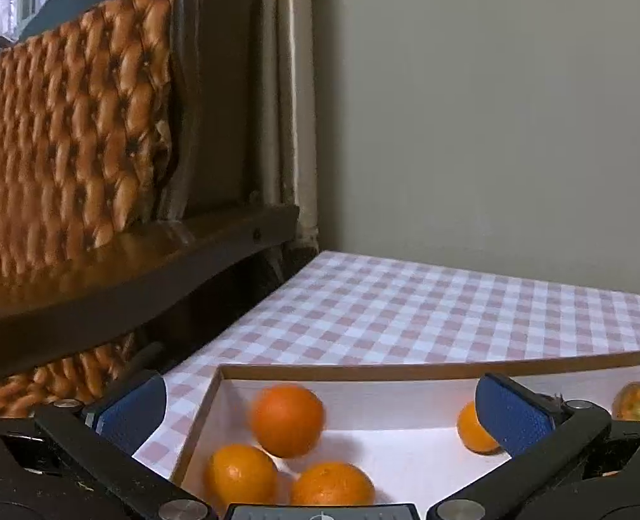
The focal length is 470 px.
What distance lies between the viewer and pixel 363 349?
36.3cm

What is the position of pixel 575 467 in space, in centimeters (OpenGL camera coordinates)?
(4.8, -3.9, -7.3)

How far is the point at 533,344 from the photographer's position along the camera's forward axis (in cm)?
35.6

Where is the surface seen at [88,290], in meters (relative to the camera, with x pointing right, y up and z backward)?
(-0.158, -0.021, -0.296)

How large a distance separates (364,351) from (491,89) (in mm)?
330

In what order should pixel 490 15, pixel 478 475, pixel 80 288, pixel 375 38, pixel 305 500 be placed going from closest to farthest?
pixel 305 500
pixel 478 475
pixel 80 288
pixel 490 15
pixel 375 38

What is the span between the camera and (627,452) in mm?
79

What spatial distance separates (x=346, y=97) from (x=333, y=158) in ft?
0.27

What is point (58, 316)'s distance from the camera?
271 millimetres

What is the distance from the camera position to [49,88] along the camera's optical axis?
543 mm

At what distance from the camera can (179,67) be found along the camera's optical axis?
17.83 inches

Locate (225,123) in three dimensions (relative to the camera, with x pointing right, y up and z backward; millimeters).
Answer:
(-104, 150, -498)

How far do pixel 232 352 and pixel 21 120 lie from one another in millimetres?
510

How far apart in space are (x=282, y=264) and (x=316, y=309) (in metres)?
0.17

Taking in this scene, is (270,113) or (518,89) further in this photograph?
(270,113)

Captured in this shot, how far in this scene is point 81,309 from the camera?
28.8cm

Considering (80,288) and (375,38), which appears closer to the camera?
(80,288)

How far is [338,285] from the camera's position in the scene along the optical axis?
484 millimetres

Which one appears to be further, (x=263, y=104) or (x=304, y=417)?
(x=263, y=104)

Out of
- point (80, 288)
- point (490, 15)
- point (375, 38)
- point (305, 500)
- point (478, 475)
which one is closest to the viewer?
point (305, 500)

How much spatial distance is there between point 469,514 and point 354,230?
0.56 metres

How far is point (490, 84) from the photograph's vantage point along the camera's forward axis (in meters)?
0.48

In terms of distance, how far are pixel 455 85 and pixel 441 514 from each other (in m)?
0.52
